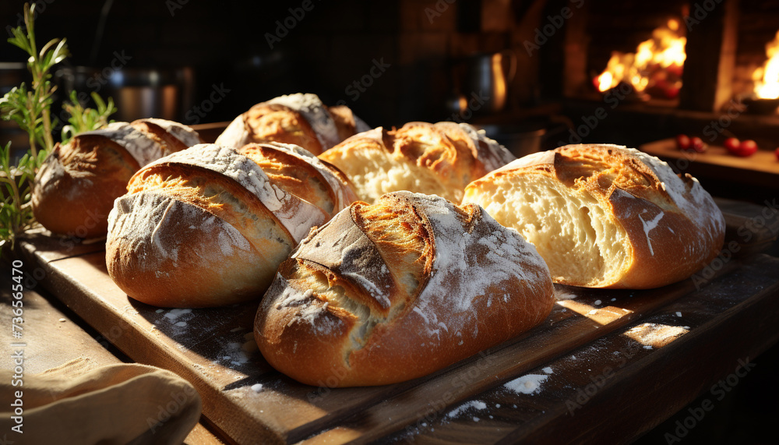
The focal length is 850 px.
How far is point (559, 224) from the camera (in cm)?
67.4
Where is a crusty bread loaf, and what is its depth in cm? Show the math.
Pixel: (400, 292)
Endpoints: (255, 327), (540, 259)
Span in the image = √((540 - 255)² + (327 - 259)²) = 293 px
Actual span ≈ 19.0 cm
Distance = focal length × actual span / span in the image = 850 × 19.0 / 293 = 55.1 cm
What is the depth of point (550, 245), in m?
0.677
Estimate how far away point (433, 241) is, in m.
0.563
